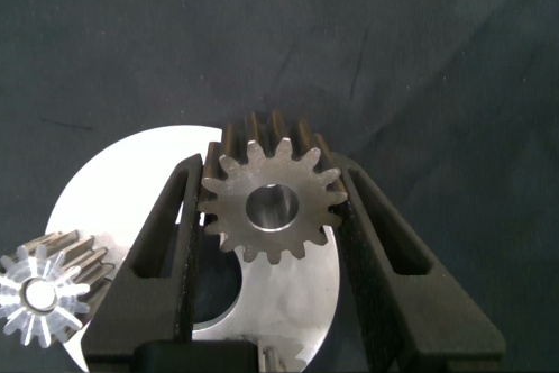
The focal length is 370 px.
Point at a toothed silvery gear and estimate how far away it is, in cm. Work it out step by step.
Location: (274, 185)
Endpoints: (203, 179), (346, 197)
Span in pixels = √((346 − 203)² + (197 − 179)²) = 144 px
Physical span ≈ 3.9 cm
Depth = focal length × physical span / span in pixels = 370 × 3.9 / 144 = 10.0 cm
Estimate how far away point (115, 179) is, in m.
0.163
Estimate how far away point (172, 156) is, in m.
0.160
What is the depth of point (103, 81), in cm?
16.7
